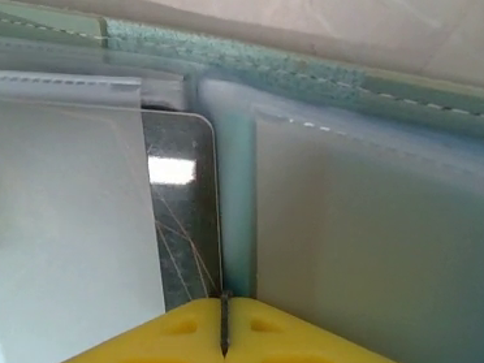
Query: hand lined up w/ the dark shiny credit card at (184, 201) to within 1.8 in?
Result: Yep.
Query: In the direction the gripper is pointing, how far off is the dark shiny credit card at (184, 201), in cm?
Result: 0.7
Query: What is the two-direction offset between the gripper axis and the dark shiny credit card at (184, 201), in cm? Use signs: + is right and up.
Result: (-0.7, 2.3)
